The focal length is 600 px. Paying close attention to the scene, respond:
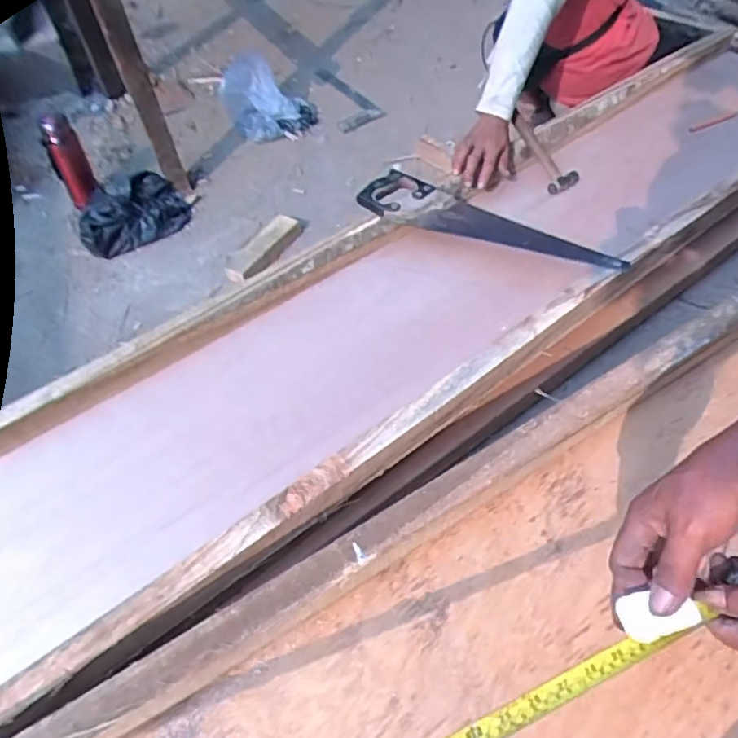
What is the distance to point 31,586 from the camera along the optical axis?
2.545 feet

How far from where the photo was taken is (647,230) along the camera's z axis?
1.080 meters

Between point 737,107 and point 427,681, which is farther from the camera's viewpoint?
point 737,107

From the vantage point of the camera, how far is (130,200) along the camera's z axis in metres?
1.451

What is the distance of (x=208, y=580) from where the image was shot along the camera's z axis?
72.4cm

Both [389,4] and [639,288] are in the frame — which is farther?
[389,4]

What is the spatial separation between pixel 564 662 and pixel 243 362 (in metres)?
0.637

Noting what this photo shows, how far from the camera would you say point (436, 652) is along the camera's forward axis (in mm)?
587

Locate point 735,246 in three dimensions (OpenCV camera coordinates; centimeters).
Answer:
(78.9, -26.3, 127.9)

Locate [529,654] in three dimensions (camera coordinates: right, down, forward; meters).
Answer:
(0.157, 0.279, 0.582)

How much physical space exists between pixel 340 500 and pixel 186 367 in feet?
1.130

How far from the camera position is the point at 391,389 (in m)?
0.954

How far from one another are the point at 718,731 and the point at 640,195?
1014mm

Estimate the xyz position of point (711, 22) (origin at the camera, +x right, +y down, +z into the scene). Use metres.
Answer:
(1.029, -1.041, 1.787)

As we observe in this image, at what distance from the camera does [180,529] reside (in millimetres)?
845

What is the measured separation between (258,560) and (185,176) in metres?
1.144

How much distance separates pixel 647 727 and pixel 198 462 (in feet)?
2.122

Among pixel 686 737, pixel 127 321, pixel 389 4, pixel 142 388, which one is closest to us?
pixel 686 737

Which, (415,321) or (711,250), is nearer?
(415,321)

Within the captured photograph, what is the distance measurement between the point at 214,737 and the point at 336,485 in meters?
0.327

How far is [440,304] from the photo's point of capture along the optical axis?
104.1cm

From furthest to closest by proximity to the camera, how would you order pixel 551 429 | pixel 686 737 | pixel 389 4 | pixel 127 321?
1. pixel 389 4
2. pixel 127 321
3. pixel 551 429
4. pixel 686 737

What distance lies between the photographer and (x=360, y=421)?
927 millimetres
